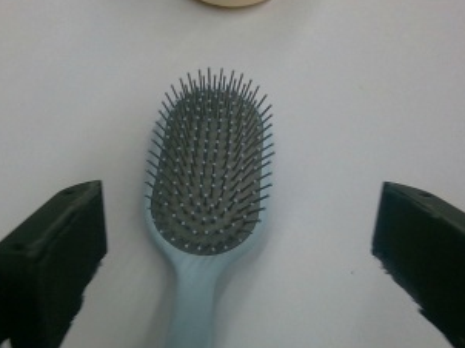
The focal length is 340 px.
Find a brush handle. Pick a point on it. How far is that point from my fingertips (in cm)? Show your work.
Where the fingertips would meet: at (239, 199), depth ~ 11.4 cm
Brush handle: at (190, 342), depth ~ 17.6 cm
Forward = object depth - fingertip depth = 17.6 - 11.4 = 6.2 cm
Right of the fingertips ~ -2.1 cm
Down from the fingertips ~ 8.0 cm
Distance = sqrt(forward**2 + right**2 + down**2) = sqrt(6.2**2 + (-2.1)**2 + 8.0**2) = 10.3 cm
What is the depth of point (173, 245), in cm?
18.1
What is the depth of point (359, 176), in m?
0.218
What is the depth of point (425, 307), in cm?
7.7
